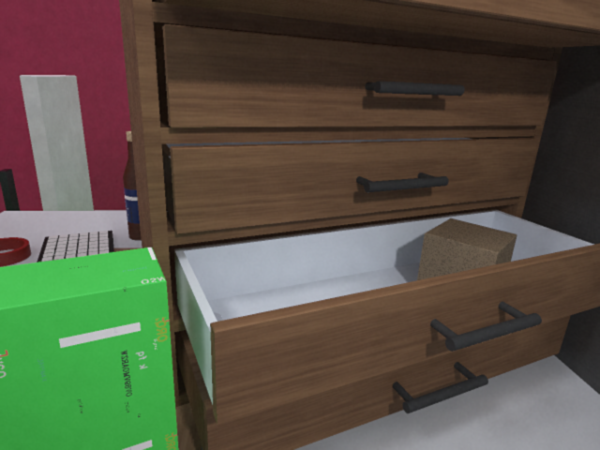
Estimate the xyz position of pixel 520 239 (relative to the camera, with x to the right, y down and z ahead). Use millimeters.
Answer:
(313, 21, 578)

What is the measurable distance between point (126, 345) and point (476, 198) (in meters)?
0.449

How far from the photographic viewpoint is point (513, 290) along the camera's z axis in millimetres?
399

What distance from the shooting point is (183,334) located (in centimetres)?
45.0

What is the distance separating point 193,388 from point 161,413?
0.086 meters

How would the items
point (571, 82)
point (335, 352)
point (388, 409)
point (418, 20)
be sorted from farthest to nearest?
point (571, 82) → point (388, 409) → point (418, 20) → point (335, 352)

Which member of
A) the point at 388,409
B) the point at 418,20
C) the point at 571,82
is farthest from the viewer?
the point at 571,82

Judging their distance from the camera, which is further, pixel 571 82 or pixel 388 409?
pixel 571 82

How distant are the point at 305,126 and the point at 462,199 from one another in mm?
249

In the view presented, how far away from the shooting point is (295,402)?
372mm

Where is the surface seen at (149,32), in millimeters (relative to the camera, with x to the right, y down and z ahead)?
(-121, -154, 327)

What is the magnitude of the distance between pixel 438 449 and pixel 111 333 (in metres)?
0.343

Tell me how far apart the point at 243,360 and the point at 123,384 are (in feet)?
0.299

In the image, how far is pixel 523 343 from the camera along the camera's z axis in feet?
1.667

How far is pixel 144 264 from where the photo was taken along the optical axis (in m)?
0.306

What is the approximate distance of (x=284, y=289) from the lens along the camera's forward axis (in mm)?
487

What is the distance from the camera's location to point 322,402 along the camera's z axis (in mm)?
388

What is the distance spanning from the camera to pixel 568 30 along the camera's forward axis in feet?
1.200

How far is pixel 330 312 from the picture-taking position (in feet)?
1.006

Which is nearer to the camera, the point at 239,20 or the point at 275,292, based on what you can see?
the point at 239,20

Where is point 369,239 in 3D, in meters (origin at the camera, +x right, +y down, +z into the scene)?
(0.090, 0.019, 0.525)

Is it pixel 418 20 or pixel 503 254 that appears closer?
pixel 418 20

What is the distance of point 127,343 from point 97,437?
7.9 cm
